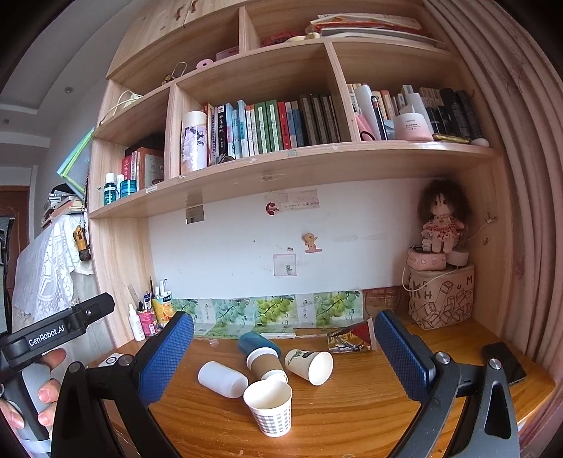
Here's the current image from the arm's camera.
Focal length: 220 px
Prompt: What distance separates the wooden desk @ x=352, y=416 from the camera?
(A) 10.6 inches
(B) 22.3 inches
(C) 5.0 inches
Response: A

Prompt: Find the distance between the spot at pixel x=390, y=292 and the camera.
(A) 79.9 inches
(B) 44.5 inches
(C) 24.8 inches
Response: C

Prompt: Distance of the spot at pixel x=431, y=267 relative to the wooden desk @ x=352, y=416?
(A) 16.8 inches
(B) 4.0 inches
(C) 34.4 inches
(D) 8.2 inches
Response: A

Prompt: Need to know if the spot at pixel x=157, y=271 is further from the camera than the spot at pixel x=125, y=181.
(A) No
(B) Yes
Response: B

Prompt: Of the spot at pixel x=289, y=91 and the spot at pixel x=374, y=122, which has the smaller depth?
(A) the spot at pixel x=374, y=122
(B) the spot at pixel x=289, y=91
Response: A

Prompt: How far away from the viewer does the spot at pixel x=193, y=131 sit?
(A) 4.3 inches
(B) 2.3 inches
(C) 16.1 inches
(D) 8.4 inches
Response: C

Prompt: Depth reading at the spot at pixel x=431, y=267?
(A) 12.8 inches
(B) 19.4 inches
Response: B

